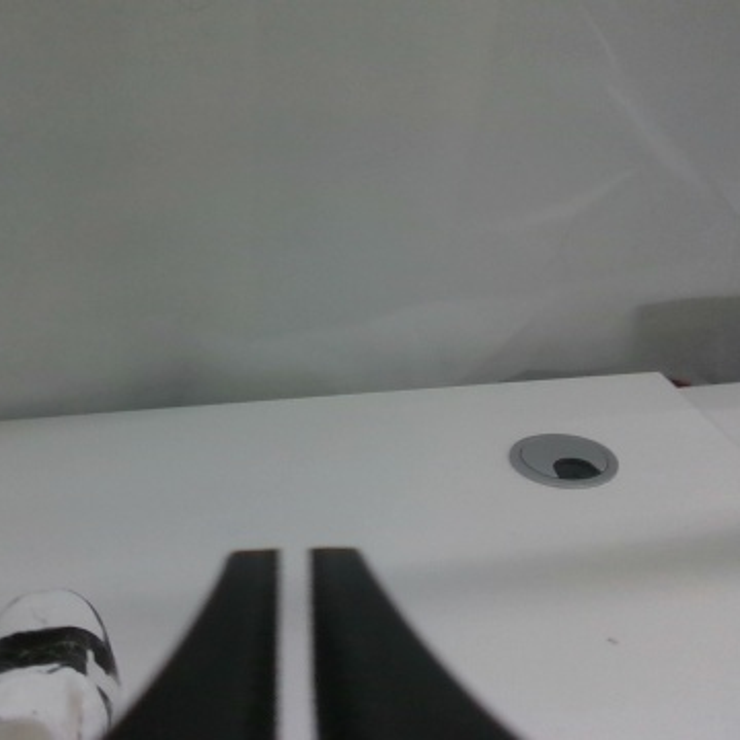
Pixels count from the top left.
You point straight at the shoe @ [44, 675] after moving 0.070 m to the left and 0.108 m down.
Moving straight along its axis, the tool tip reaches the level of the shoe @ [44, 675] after 0.127 m.
